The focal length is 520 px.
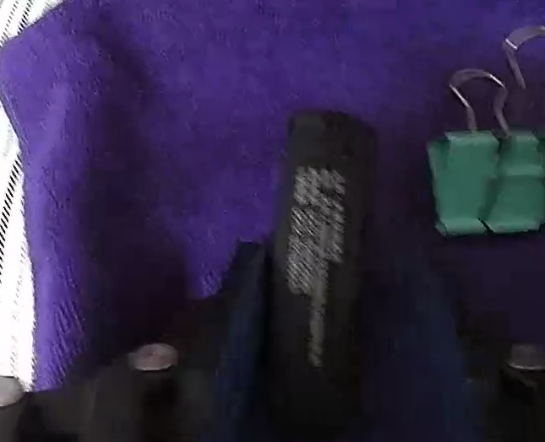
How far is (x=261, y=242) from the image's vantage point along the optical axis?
0.128 m

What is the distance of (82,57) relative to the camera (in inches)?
4.83

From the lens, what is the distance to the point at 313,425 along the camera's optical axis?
0.105 meters

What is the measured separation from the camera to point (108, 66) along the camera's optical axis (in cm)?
12.7

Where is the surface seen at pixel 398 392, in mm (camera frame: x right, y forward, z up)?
(29, 119, -43)

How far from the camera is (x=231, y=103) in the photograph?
142mm

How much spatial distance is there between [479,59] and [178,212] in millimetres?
102

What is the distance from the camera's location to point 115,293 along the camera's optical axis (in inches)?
4.39

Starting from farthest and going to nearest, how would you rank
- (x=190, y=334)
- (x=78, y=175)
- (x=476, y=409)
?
(x=78, y=175) > (x=190, y=334) > (x=476, y=409)

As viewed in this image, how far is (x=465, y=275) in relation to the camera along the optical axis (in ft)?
0.419

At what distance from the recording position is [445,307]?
9.3cm

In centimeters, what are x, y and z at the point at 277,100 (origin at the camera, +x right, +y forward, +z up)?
(0.1, 14.3, 3.4)

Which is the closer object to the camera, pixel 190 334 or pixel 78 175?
pixel 190 334

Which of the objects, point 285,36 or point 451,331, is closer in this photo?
point 451,331

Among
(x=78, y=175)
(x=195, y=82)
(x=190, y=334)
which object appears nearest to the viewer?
(x=190, y=334)

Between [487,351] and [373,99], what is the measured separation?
8.7cm

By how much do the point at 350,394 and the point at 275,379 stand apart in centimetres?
1.6

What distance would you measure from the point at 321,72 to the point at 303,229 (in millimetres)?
50

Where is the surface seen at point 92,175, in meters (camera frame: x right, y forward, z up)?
(-0.042, 0.116, 0.009)

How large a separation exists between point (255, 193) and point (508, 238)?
6.9 cm

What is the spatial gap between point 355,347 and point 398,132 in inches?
2.52

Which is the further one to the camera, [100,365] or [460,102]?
[460,102]

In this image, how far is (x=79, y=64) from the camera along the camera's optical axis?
0.122m
